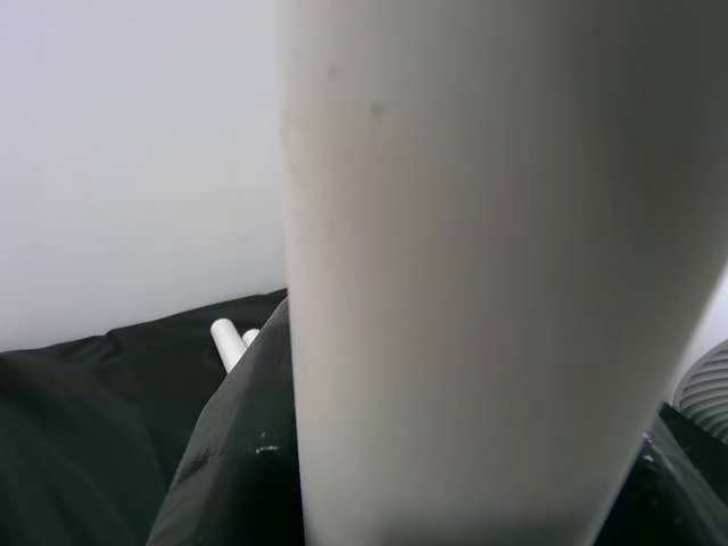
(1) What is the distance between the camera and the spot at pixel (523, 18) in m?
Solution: 0.040 metres
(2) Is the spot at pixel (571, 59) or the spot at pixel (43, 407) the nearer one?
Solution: the spot at pixel (571, 59)
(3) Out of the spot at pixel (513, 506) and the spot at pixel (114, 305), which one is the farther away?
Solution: the spot at pixel (114, 305)
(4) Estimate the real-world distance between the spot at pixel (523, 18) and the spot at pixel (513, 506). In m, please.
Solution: 0.055 metres
